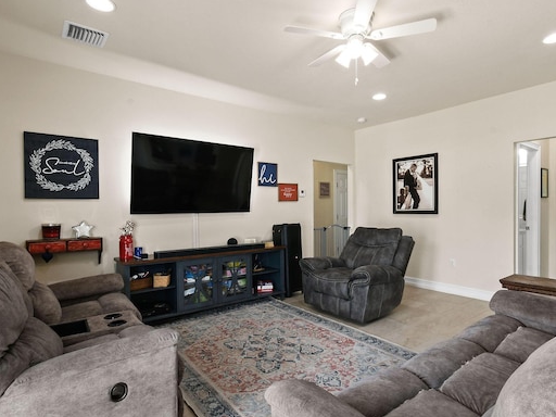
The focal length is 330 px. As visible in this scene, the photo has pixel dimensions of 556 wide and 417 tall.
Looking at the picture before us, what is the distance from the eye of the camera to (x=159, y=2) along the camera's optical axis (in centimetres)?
229

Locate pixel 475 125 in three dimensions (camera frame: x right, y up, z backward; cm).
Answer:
(268, 113, -435)

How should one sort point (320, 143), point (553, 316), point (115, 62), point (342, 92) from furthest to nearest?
1. point (320, 143)
2. point (342, 92)
3. point (115, 62)
4. point (553, 316)

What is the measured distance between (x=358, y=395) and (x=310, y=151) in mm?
4328

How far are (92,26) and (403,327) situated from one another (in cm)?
385

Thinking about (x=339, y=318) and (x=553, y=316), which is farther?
(x=339, y=318)

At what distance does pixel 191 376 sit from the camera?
2.43m

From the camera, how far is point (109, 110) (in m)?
3.57

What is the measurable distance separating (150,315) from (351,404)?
2780 mm

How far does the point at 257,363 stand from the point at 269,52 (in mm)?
2673

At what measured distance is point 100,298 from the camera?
289cm

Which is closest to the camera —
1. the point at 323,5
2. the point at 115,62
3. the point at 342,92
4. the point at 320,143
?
the point at 323,5

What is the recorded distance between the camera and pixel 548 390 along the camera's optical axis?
0.59 m

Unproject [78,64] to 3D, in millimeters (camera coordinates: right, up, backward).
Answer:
(-1962, 1421, -3307)

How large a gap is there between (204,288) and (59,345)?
2.16m

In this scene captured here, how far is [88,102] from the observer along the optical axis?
3.45m

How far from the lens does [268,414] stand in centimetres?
196

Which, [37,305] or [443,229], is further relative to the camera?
[443,229]

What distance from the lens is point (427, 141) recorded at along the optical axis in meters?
4.90

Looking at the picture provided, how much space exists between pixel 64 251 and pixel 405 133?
4812 millimetres

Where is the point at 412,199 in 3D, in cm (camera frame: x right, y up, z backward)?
(212, 14, -507)

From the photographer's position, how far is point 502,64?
318 centimetres
